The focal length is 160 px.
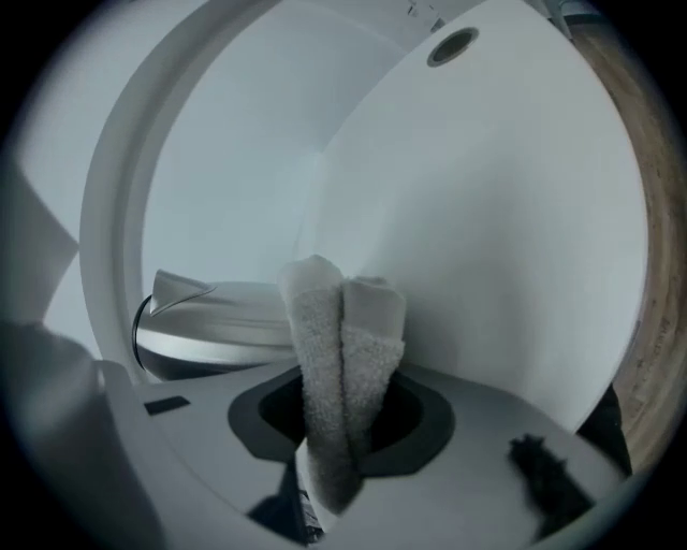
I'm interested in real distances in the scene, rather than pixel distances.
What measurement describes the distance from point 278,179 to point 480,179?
21.37 inches

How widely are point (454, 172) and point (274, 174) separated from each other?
53.0 centimetres

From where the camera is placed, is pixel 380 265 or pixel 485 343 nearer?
pixel 485 343

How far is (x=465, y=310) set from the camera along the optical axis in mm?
75

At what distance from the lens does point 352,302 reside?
3.05 inches

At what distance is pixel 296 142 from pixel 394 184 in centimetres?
51.0

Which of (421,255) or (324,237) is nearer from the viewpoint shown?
(421,255)

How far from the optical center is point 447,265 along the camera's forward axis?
0.088 metres

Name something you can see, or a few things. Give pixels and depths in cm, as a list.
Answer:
- folded whitish cloth [342,353]: 7.6 cm

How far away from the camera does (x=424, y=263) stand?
0.340 feet

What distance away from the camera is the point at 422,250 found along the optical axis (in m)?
0.106

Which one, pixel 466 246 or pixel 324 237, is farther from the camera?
pixel 324 237

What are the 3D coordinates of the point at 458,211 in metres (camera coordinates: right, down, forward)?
(0.070, -0.038, 0.083)

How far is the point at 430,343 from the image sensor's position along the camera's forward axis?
9.0 cm

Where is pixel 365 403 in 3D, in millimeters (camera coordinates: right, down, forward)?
(11, 66, 69)

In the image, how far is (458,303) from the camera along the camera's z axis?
7.9 cm

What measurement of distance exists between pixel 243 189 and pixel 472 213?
56.2 cm

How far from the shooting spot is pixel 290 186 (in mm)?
479
